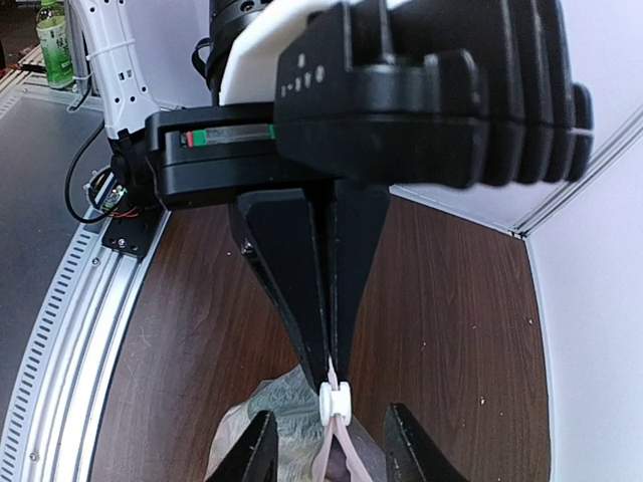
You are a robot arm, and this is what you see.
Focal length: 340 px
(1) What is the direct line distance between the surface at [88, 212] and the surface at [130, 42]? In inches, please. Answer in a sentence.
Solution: It's about 10.2 inches.
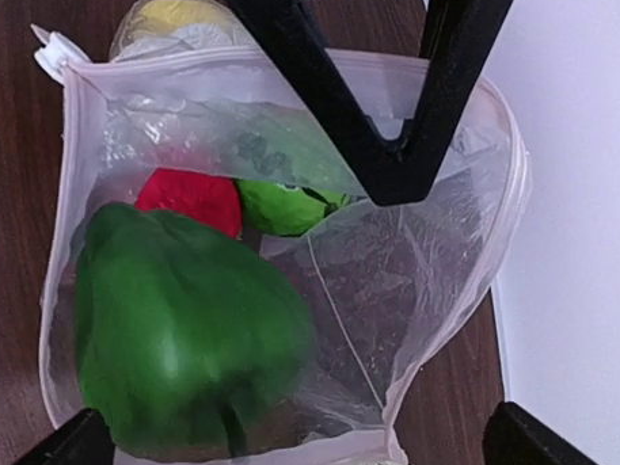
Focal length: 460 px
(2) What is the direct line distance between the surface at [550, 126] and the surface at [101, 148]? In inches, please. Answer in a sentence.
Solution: It's about 19.3 inches.
